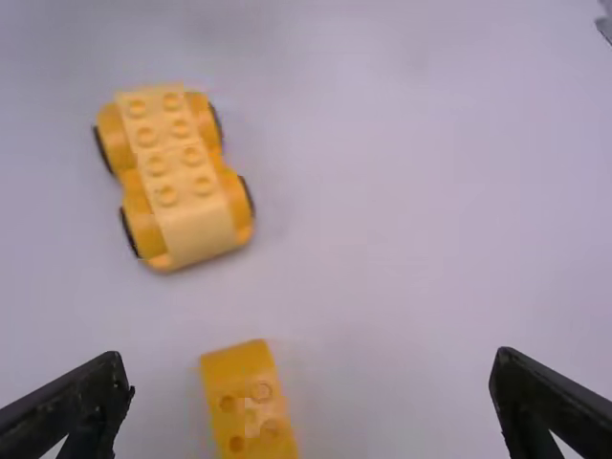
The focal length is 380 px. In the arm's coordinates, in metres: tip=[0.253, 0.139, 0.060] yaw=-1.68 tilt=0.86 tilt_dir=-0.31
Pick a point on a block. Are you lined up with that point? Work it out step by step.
Block: at (247, 402)
Spot straight below the gripper: (271, 377)
Error right in the picture ≈ -0.010 m
Error up in the picture ≈ -0.009 m
Picture right, in the arm's axes = (cos(yaw), sin(yaw)) = (cos(-1.68), sin(-1.68)) = (-0.109, -0.994)
Picture up, in the arm's axes = (-sin(yaw), cos(yaw)) = (0.994, -0.109)
Move = error right × picture right + error up × picture up = -0.010 × (-0.109, -0.994) + (-0.009) × (0.994, -0.109) = (-0.008, 0.011) m
Target = tip + move = (0.253, 0.139) + (-0.008, 0.011) = (0.245, 0.150) m
Length of the move = √((-0.008)² + 0.011²) = 0.014 m
Lined up (within 0.02 m)? 0.014 < 0.02, so yes
